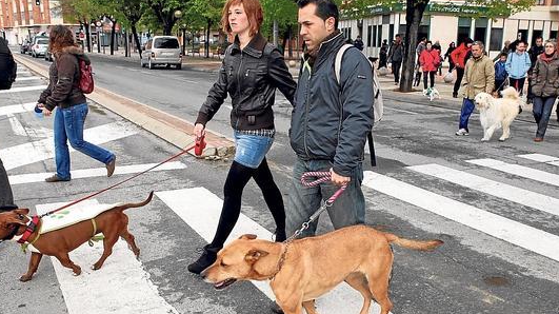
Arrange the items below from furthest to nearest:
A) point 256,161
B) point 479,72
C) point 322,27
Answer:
point 479,72
point 256,161
point 322,27

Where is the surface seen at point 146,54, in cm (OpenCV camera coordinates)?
(-883, -685, 3512)

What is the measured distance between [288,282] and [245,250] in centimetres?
32

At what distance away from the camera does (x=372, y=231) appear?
3245mm

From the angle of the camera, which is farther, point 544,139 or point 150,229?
point 544,139

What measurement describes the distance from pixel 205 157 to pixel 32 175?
242 cm

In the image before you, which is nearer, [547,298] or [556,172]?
[547,298]

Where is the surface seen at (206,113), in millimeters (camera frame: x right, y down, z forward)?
(-605, -365, 4367)

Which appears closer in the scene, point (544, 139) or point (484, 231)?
point (484, 231)

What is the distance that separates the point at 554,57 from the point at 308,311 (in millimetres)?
9259

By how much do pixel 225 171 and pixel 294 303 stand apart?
185 inches

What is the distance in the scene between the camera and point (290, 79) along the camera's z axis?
3.99 meters

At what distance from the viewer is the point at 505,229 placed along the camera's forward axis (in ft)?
17.2

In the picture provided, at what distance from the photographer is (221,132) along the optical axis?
35.3 ft

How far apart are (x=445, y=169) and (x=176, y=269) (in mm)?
4909

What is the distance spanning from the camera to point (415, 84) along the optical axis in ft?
77.7

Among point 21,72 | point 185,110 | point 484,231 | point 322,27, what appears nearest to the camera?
point 322,27

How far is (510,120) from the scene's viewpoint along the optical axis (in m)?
10.1

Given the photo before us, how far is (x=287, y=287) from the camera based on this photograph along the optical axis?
114 inches

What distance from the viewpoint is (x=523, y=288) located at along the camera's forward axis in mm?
3963

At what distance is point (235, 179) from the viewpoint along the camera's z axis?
13.2 feet

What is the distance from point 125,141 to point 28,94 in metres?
9.42

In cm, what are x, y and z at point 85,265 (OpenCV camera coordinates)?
(-163, 91, 443)
